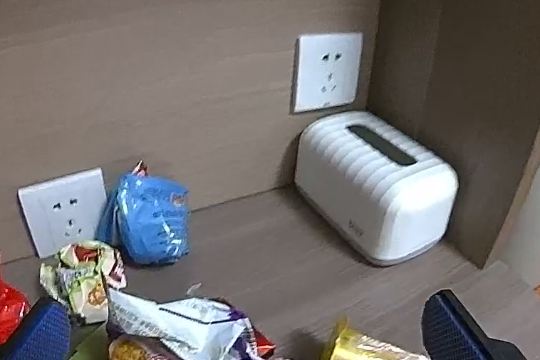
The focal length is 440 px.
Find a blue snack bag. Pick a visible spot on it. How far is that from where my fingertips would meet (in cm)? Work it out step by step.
Where the fingertips would meet: at (247, 302), depth ≈ 12.9 cm
Blue snack bag: at (145, 215), depth ≈ 38.2 cm
Ahead = object depth - fingertip depth = 38.2 - 12.9 = 25.3 cm
Right of the fingertips ≈ -8.9 cm
Down from the fingertips ≈ -0.6 cm
Distance = √(ahead² + right² + down²) = √(25.3² + (-8.9)² + (-0.6)²) = 26.8 cm
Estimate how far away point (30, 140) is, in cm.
35.9
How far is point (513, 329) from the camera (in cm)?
34.4
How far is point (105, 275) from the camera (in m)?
0.339
